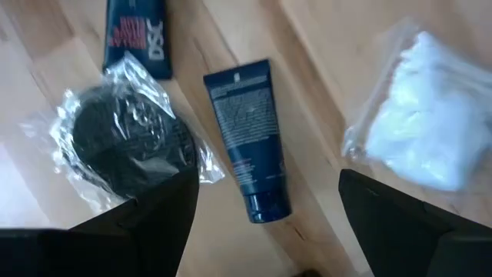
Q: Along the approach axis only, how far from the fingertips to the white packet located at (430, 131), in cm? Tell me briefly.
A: Approx. 5 cm.
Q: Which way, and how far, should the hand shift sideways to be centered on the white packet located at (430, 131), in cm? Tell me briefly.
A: It's 10 cm right.
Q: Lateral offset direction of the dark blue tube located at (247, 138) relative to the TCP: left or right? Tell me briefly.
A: Left, no doubt.
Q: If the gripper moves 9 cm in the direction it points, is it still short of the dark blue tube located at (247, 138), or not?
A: nope
